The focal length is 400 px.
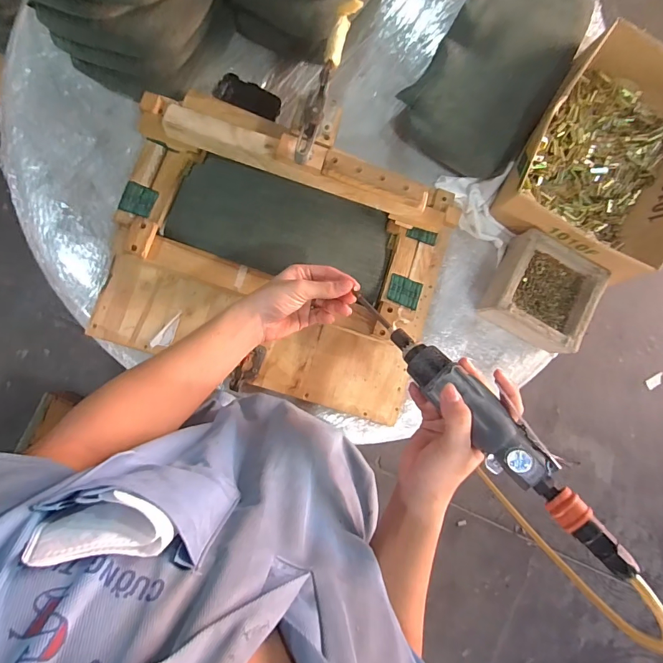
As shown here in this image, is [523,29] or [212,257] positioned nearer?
[212,257]

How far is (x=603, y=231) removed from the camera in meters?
0.778

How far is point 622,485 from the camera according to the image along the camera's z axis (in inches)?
64.26

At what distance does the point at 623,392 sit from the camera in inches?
65.77

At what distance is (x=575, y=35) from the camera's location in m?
0.735

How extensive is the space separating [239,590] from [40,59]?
88.0 centimetres

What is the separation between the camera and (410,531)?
1.340 ft

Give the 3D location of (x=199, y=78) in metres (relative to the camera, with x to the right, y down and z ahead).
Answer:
(-0.234, -0.448, 0.715)

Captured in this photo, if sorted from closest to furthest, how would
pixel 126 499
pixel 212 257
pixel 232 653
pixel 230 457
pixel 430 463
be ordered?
pixel 232 653, pixel 126 499, pixel 230 457, pixel 430 463, pixel 212 257

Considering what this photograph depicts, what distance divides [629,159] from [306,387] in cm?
77.2

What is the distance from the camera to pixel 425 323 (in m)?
0.745

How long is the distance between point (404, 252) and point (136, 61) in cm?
49.9

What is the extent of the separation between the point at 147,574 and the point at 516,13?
952 mm

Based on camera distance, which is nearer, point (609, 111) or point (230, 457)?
point (230, 457)

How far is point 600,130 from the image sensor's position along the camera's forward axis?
2.622ft

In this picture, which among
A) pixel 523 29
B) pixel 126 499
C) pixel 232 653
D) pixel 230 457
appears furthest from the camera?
pixel 523 29

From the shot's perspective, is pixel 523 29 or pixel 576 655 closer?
pixel 523 29

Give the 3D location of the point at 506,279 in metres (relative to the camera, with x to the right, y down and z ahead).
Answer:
(0.310, -0.092, 0.714)

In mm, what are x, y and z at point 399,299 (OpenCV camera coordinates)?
(114, -54, 682)

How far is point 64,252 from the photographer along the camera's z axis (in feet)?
2.220

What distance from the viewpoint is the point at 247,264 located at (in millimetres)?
652

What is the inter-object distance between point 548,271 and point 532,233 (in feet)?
0.285

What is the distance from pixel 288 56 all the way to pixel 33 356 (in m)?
1.298
